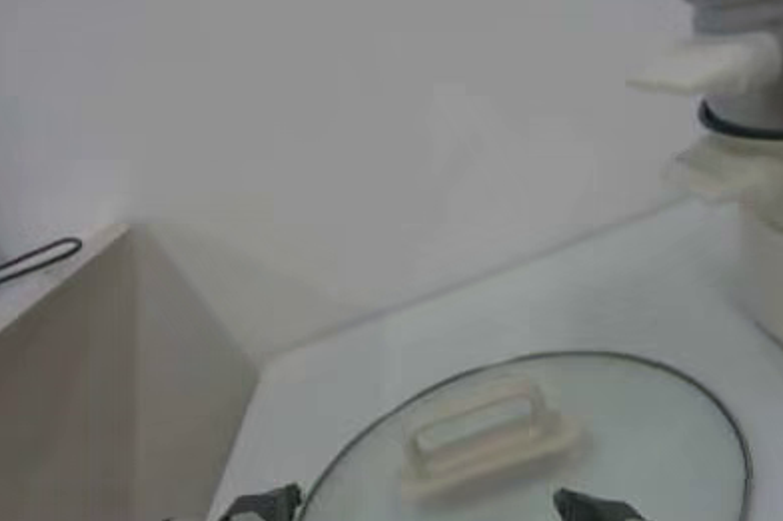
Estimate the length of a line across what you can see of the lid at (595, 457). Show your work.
True size ~ 27.3 cm
Opposite edges: (338, 457), (748, 457)
Size in the image = 748 - 338 = 410 px
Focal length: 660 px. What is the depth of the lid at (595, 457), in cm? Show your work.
Depth = focal length * true size / size in the image = 660 * 27.3 / 410 = 43.9 cm
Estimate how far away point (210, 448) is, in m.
0.776
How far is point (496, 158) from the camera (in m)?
0.639
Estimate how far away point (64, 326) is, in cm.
70.1
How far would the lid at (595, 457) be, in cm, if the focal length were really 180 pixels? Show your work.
Depth = focal length * true size / size in the image = 180 * 27.3 / 410 = 12.0 cm
